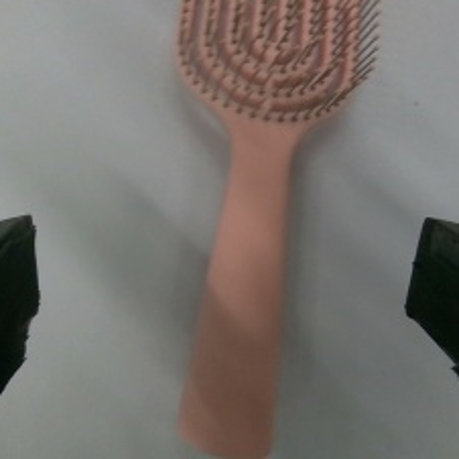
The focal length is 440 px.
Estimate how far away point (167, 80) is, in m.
0.17
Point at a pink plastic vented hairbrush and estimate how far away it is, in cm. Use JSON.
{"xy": [279, 27], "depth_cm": 15.9}
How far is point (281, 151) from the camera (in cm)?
14.6
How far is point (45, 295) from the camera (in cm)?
15.7
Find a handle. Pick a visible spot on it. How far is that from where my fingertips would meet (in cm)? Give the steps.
Where the fingertips would meet: at (213, 240), depth ≈ 11.2 cm
Handle: at (230, 384), depth ≈ 13.1 cm
Ahead = object depth − fingertip depth = 13.1 − 11.2 = 1.9 cm
Right of the fingertips ≈ 0.7 cm
Down from the fingertips ≈ 4.4 cm
Distance = √(ahead² + right² + down²) = √(1.9² + 0.7² + 4.4²) = 4.8 cm
